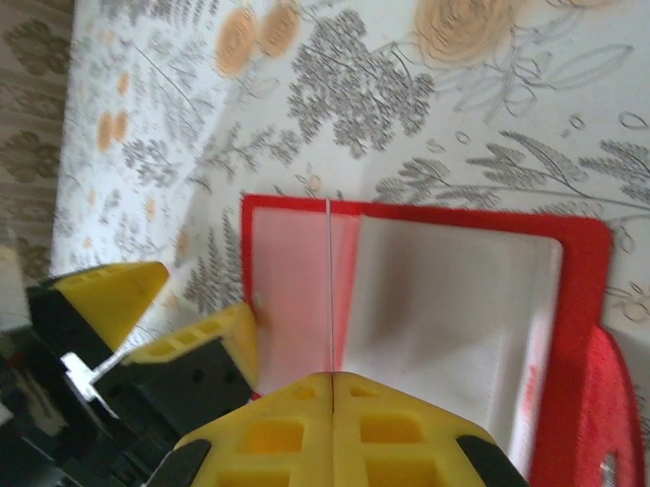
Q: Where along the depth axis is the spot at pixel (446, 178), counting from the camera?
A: Close to 0.141m.
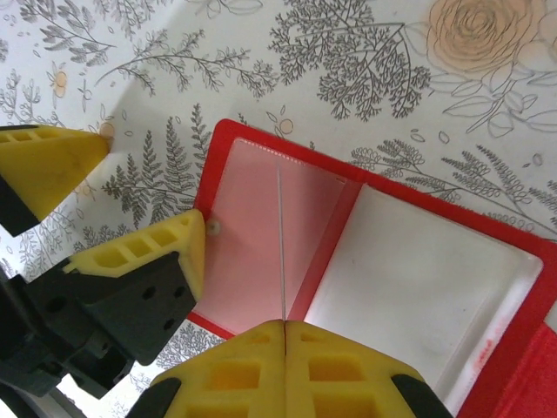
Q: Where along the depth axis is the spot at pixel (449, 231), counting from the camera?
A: Close to 0.142m.
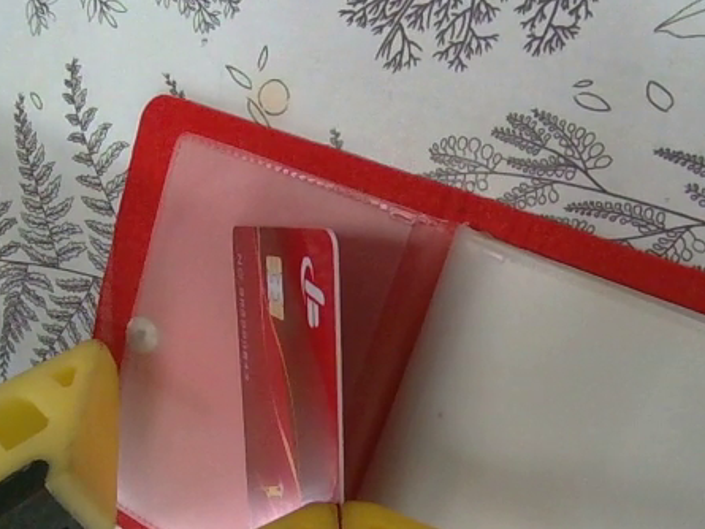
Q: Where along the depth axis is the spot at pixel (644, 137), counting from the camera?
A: Close to 0.106m.
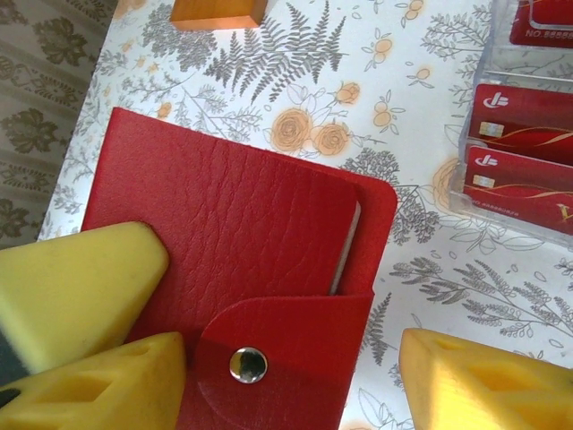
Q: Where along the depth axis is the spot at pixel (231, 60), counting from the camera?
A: Close to 0.356m.
